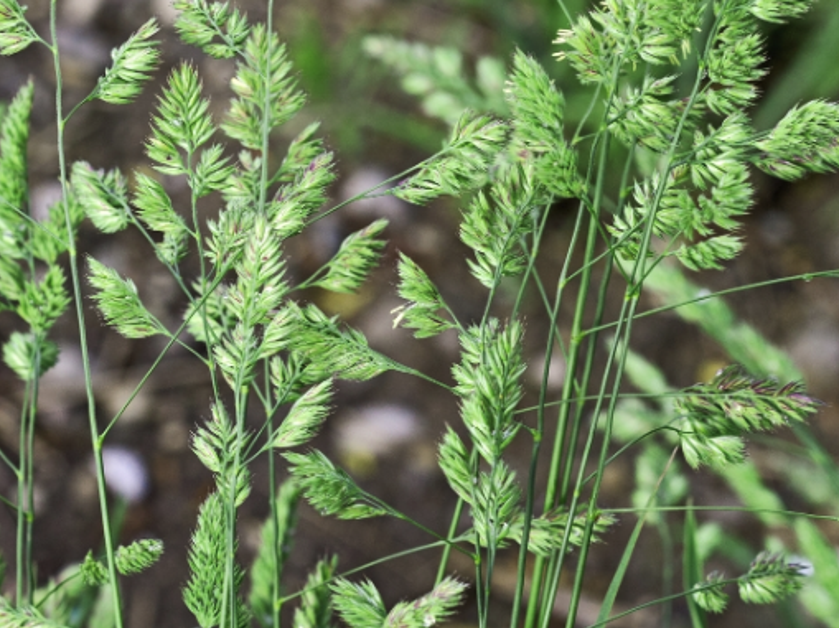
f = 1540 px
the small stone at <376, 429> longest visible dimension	2.3 centimetres
